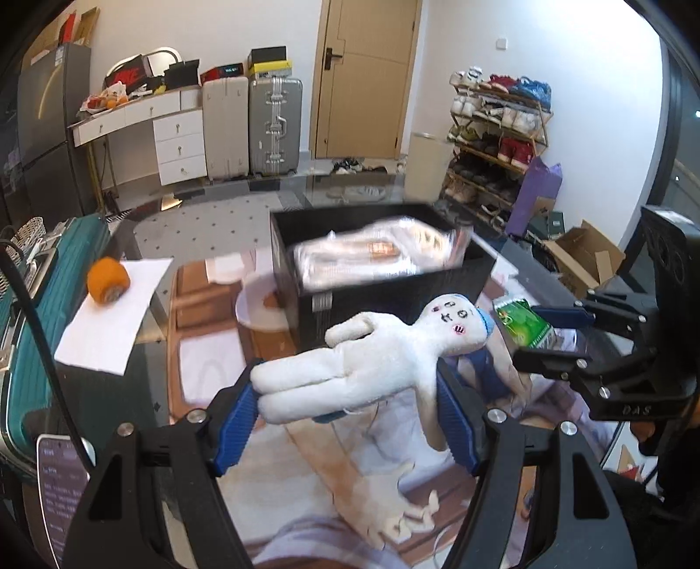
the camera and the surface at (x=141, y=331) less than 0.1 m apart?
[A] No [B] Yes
A
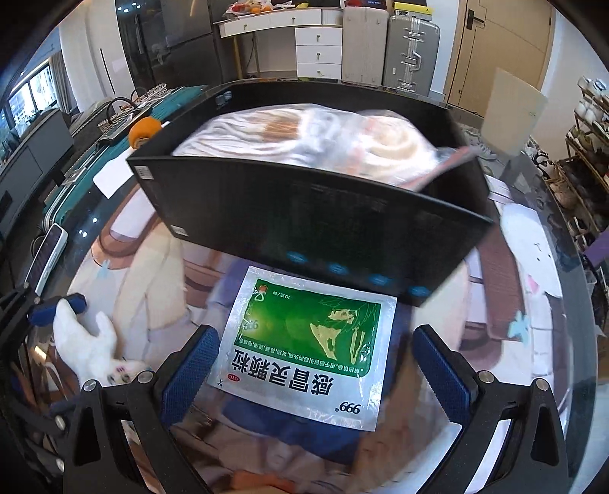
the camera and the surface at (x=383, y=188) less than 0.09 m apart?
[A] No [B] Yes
B
